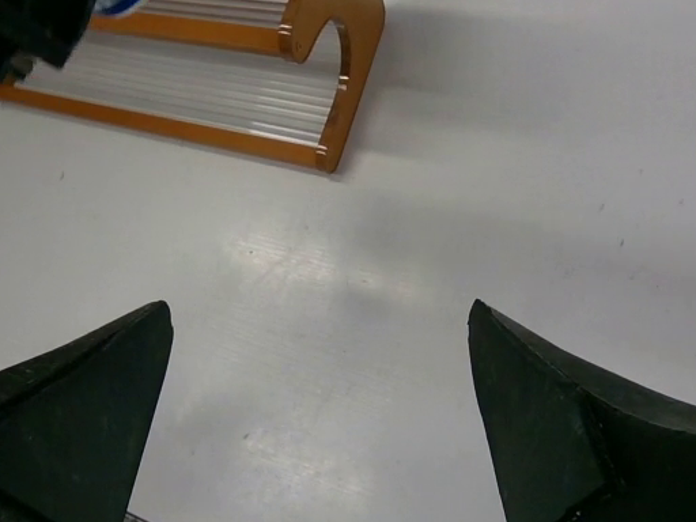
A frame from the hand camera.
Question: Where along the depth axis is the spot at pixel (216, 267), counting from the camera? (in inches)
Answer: Approx. 21.9 inches.

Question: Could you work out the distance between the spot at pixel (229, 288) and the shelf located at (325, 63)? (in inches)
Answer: Approx. 10.3 inches.

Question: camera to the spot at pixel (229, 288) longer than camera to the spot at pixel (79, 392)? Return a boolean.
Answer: True

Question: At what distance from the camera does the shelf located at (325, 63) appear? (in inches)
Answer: Approx. 22.5 inches.

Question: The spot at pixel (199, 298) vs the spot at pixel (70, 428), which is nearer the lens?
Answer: The spot at pixel (70, 428).

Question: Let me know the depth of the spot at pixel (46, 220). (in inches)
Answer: Approx. 24.7 inches.

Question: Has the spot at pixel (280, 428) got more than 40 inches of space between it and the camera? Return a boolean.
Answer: False

